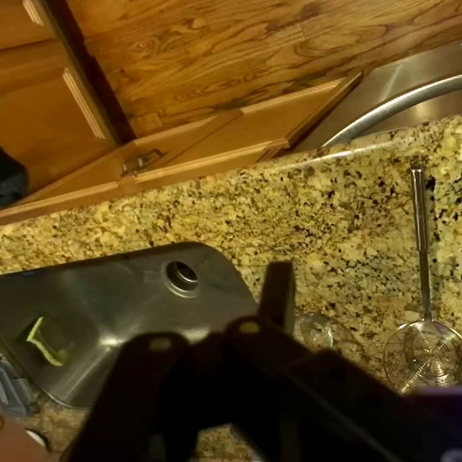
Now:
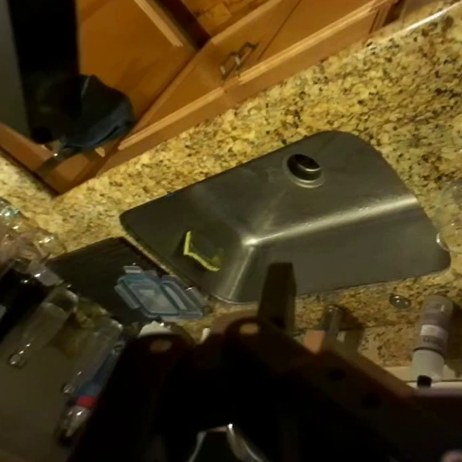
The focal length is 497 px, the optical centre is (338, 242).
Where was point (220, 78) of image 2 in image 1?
[120, 174]
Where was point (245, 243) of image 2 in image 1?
[103, 342]
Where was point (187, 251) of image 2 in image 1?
[31, 338]
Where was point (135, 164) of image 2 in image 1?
out of view
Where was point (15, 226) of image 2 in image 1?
out of view
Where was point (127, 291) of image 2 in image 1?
out of view
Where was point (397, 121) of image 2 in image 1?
[259, 246]
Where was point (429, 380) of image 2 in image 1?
out of view
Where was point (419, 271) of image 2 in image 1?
hidden
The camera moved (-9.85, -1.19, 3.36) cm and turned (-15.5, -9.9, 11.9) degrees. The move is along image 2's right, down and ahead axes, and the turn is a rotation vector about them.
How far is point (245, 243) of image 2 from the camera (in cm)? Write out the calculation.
In image 1: (103, 342)
Lens distortion: small
With the camera's turn undone = (103, 342) rotated by (15.5, 9.9, -11.9) degrees = (215, 239)
Disparity in x = 215 - 245 = -30 px
Pixels from centre = 215 - 338 = -123 px
Depth = (focal length * move right - pixels from centre * move ahead) / disparity = (497 * (-9.85) - (-123) * 3.36) / (-30) = (-4895.45 - (-413.28)) / (-30) = -4482.17 / (-30) = 149.4 cm
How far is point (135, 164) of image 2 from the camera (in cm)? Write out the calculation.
In image 1: out of view, so can't triangulate
Estimated depth ≈ 102.8 cm
